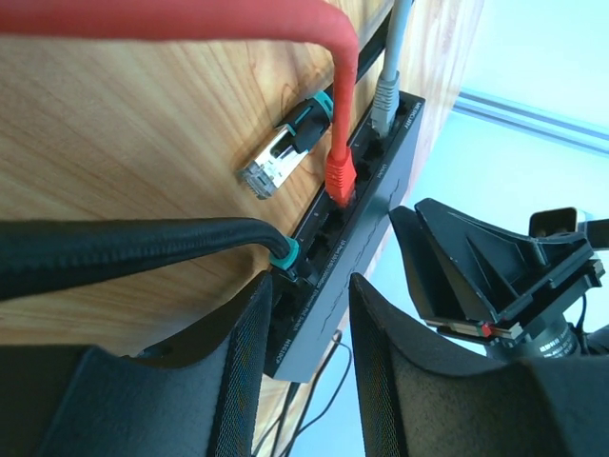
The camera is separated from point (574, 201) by 540 millimetres.
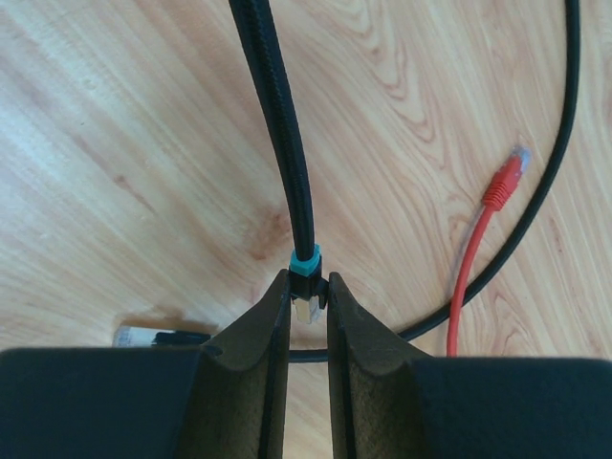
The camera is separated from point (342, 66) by 174 millimetres.
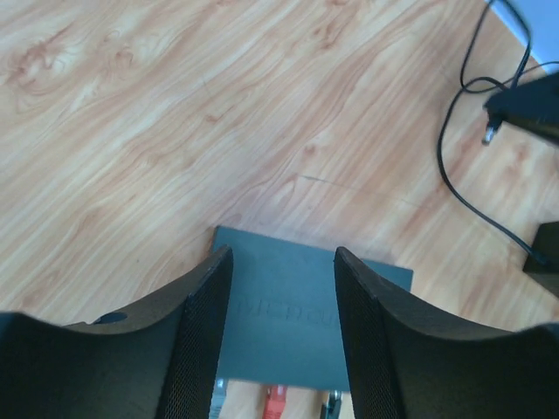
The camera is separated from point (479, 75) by 342 millimetres.
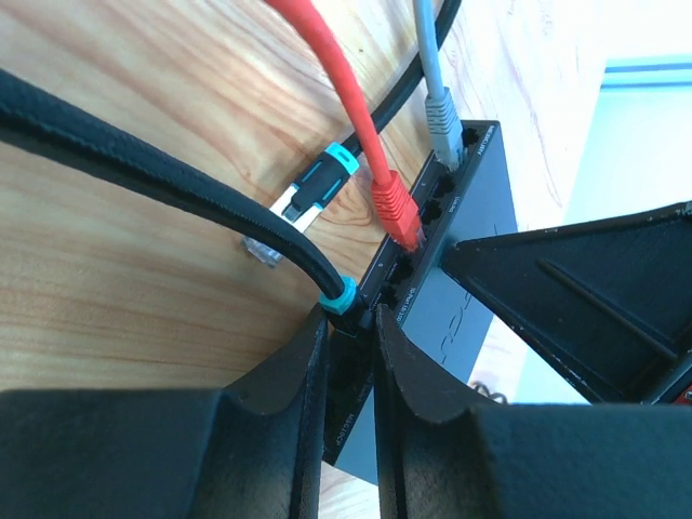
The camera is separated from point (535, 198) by 367 millimetres.
